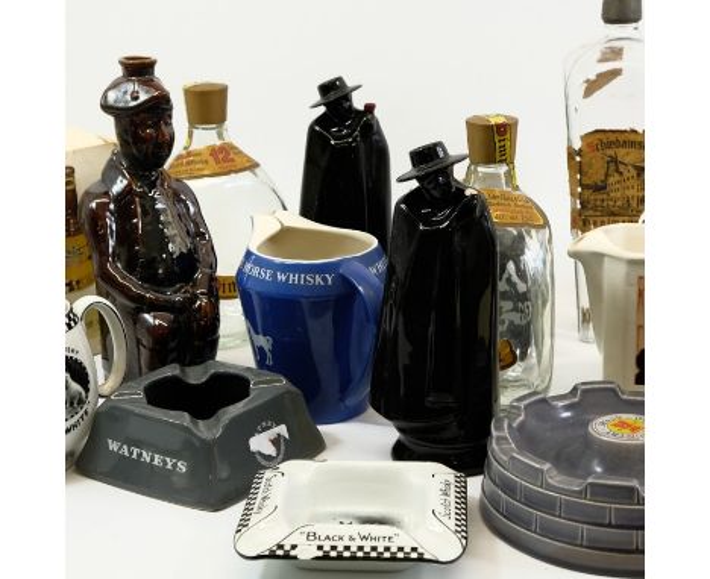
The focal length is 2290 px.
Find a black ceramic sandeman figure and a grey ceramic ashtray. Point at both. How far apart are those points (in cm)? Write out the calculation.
Black ceramic sandeman figure: at (437, 319), depth ~ 173.0 cm
Grey ceramic ashtray: at (197, 434), depth ~ 170.7 cm
Offset across the image ~ 19.9 cm
Depth offset = 173.0 - 170.7 = 2.3 cm
Total distance = sqrt(offset across the image**2 + depth offset**2) = sqrt(19.9**2 + 2.3**2) = 20.0 cm
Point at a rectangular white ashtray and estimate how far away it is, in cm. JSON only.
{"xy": [355, 516], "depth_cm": 167.9}
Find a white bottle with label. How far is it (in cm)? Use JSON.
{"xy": [516, 261], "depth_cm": 189.0}
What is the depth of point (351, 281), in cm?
182.4
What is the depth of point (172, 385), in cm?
178.7
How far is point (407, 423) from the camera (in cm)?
175.0
